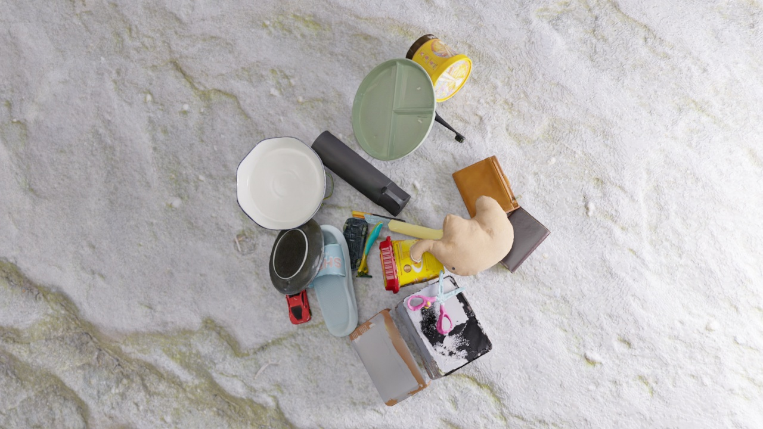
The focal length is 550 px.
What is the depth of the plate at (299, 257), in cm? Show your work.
Edges: (311, 219), (292, 295)
Physical size ≈ 17.2 cm
Size in the image = √((311 − 292)² + (295 − 219)²) = 78 px
Distance = focal length × physical size ÷ size in the image = 550 × 17.2 ÷ 78 = 121.3 cm
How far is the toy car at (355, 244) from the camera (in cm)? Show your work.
Edges: (364, 220), (351, 270)
Physical size ≈ 11.6 cm
Size in the image = √((364 − 351)² + (270 − 220)²) = 52 px
Distance = focal length × physical size ÷ size in the image = 550 × 11.6 ÷ 52 = 122.7 cm
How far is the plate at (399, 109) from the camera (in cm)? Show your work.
Edges: (394, 59), (394, 160)
Physical size ≈ 22.6 cm
Size in the image = 160 − 59 = 101 px
Distance = focal length × physical size ÷ size in the image = 550 × 22.6 ÷ 101 = 123.1 cm
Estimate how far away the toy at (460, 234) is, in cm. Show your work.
Edges: (413, 260), (503, 211)
Physical size ≈ 21.0 cm
Size in the image = √((503 − 413)² + (260 − 211)²) = 102 px
Distance = focal length × physical size ÷ size in the image = 550 × 21.0 ÷ 102 = 113.2 cm
